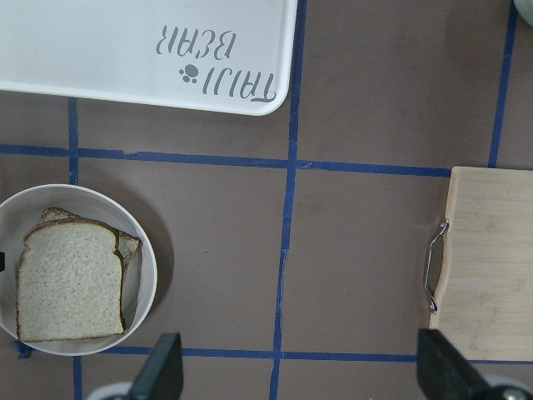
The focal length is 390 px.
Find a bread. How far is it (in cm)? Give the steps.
Location: (71, 267)
Endpoints: (68, 218), (71, 338)
Size in the image = √((71 − 68)² + (338 − 218)²) = 120 px
Actual size ≈ 13.5 cm
Distance = focal length × actual size / size in the image = 390 × 13.5 / 120 = 43.9 cm
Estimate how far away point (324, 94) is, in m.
0.431
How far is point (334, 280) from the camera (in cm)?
46.8
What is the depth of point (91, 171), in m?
0.436
